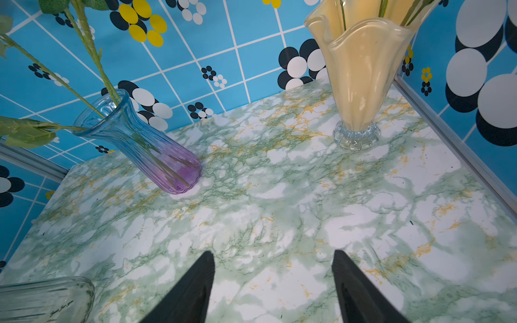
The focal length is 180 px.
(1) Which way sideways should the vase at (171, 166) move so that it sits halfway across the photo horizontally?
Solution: Right.
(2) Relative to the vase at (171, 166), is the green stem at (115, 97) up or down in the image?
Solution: Up.
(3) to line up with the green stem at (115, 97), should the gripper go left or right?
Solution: Left.
